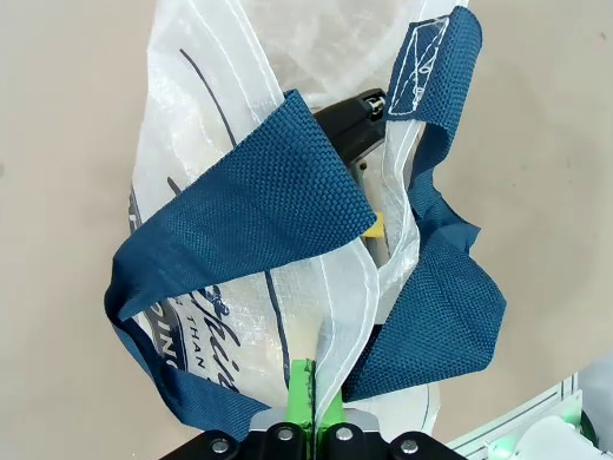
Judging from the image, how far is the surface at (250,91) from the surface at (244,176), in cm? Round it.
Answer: Around 3 cm.
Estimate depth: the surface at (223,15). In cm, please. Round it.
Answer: Depth: 11 cm.
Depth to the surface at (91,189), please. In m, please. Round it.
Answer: 0.34 m from the camera.
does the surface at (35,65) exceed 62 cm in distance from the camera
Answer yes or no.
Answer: No
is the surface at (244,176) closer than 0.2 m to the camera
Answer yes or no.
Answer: Yes
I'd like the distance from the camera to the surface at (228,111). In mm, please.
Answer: Its depth is about 121 mm.
